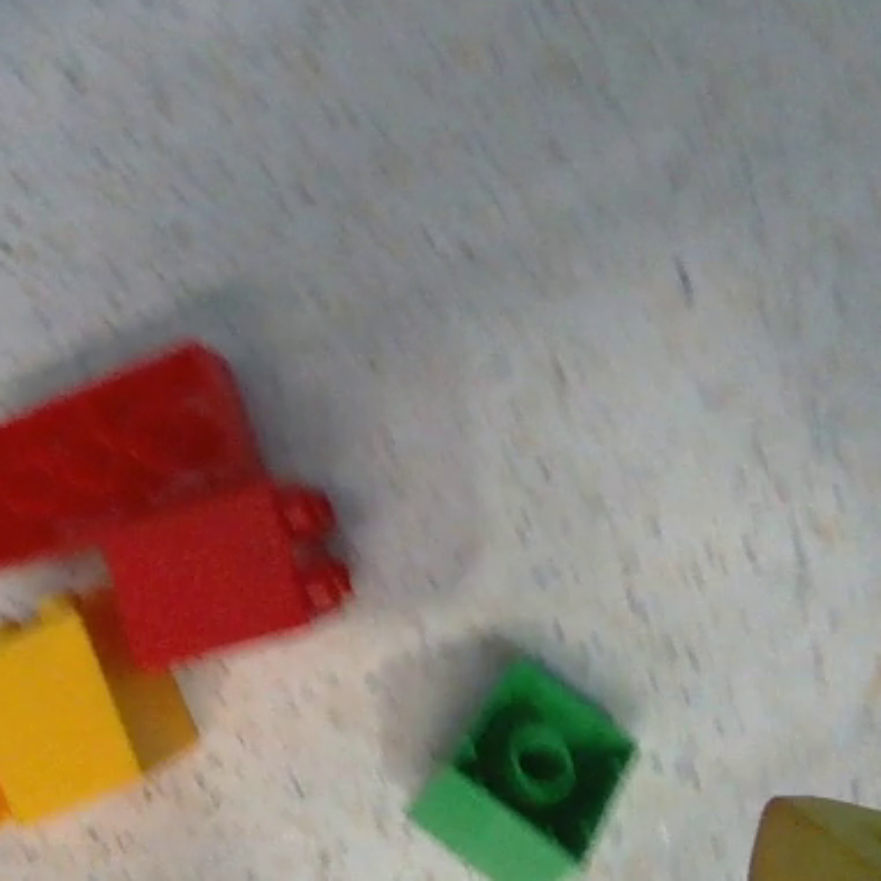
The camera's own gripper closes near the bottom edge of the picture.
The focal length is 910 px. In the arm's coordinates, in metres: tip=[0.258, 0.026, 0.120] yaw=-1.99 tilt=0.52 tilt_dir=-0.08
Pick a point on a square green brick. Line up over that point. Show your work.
Square green brick: pixel (523, 775)
Going straight down, the gripper lands at: (461, 680)
Offset right in the image ~ 0.013 m
Offset up in the image ~ -0.017 m
Image right, in the arm's axes = (cos(yaw), sin(yaw)) = (cos(-1.99), sin(-1.99)) = (-0.407, -0.913)
Image up, in the arm's axes = (-sin(yaw), cos(yaw)) = (0.913, -0.407)
Move = offset right * image right + offset up * image up = 0.013 * (-0.407, -0.913) + (-0.017) * (0.913, -0.407) = (-0.021, -0.005) m
Target = tip + move = (0.258, 0.026) + (-0.021, -0.005) = (0.237, 0.021) m
Distance to move = sqrt((-0.021)**2 + (-0.005)**2) = 0.022 m
Already lined up (within 0.02 m)? 0.022 >= 0.02, so no
